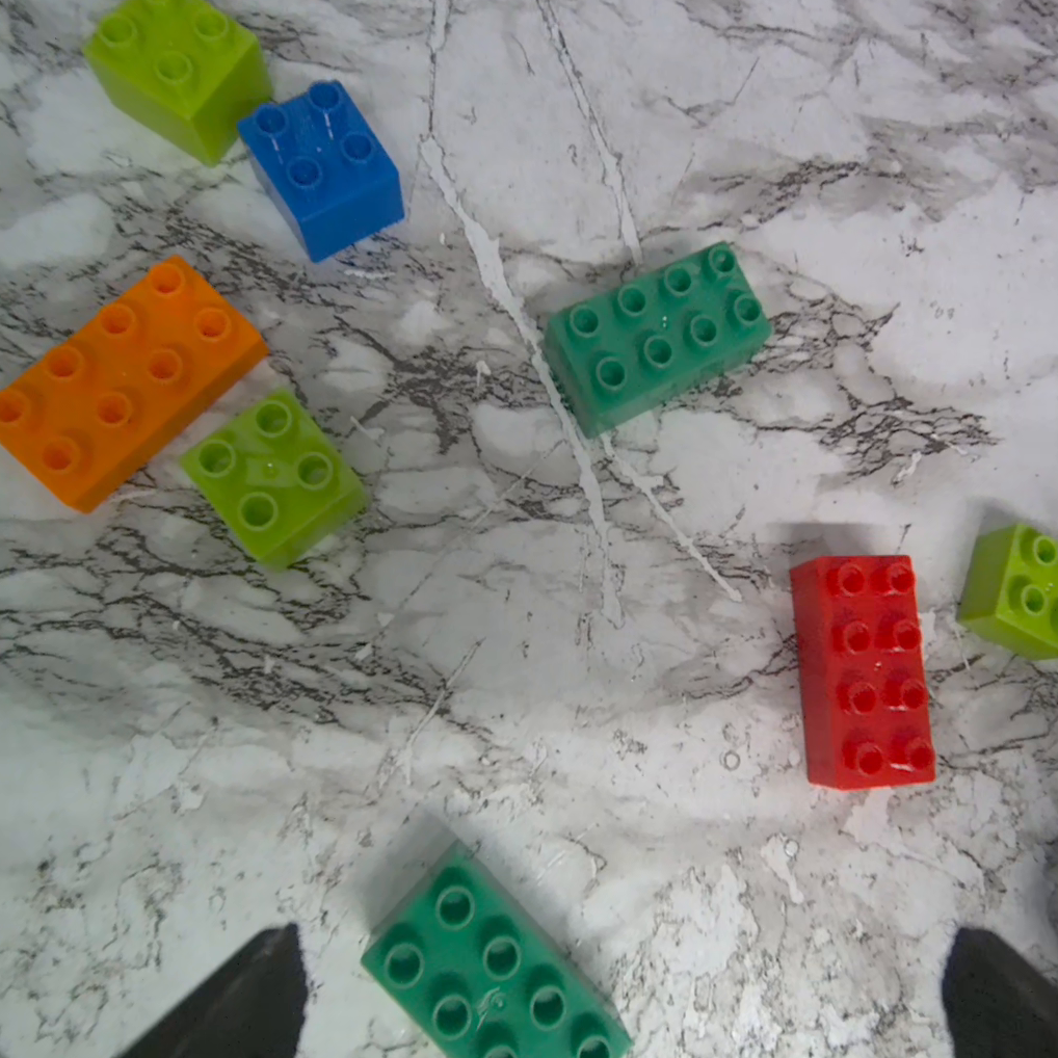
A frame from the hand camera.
(1) Does the red brick at column 861, row 672 measure wider than 20 millimeters across? (yes/no)
Solution: Yes
(2) Quick one: is the blue brick at column 321, row 172 under 20 millimeters wide? (yes/no)
Solution: No
(3) Is it the dark green brick at column 496, row 995 or the red brick at column 861, row 672 that's farther from the camera?
Solution: red brick
(4) the depth at the orange brick at column 122, row 379, in millimeters? Leave out the unit.
Solution: 180
